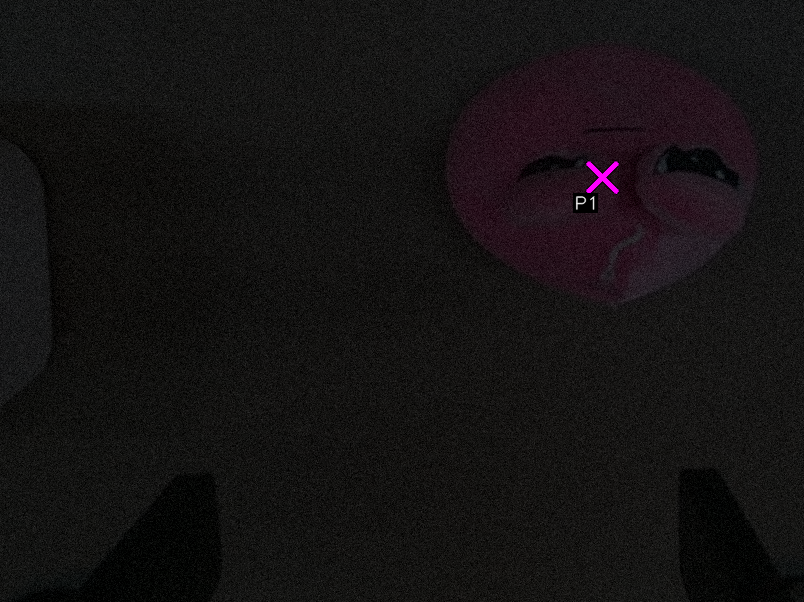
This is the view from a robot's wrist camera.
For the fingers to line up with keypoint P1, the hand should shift 62 mm to the right.
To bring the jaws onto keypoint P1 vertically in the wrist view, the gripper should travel 45 mm up.
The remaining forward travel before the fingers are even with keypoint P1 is 226 mm.
